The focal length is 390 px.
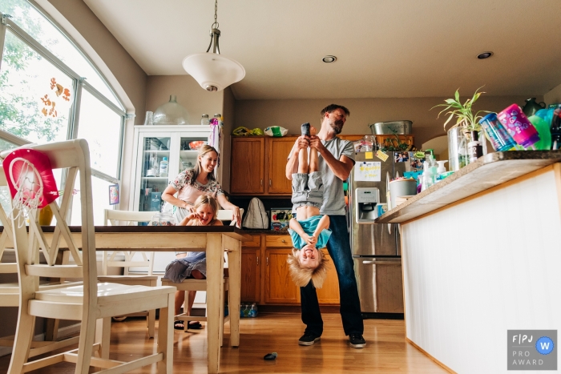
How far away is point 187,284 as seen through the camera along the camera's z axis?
238 cm

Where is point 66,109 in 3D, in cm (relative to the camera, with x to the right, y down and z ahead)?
(-174, -63, 314)

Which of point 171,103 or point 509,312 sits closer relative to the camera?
point 509,312

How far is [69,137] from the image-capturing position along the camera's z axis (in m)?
3.17

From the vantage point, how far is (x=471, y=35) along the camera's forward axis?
351 cm

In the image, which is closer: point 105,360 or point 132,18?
point 105,360

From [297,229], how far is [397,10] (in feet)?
6.97

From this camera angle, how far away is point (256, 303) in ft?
13.9

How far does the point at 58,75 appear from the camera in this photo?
3053 mm

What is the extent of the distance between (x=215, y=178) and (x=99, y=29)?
1.81 meters

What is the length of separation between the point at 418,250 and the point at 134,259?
277 centimetres

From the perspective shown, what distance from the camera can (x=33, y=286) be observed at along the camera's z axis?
137cm

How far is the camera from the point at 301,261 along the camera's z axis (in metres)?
2.21

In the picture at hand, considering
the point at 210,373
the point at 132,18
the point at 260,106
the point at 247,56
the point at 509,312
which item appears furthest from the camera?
the point at 260,106

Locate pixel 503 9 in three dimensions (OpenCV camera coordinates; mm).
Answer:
(1803, -1437, 3119)

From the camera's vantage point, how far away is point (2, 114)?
94.5 inches

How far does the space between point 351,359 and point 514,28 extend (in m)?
3.16

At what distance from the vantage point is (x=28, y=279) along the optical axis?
1349 millimetres

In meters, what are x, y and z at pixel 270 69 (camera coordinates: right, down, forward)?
(-0.11, -1.29, 4.24)

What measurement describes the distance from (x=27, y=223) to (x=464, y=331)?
228 cm

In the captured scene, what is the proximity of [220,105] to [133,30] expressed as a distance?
3.90 ft

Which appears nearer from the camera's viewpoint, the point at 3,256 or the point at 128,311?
the point at 128,311

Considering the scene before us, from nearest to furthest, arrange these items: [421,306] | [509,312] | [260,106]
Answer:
[509,312] < [421,306] < [260,106]
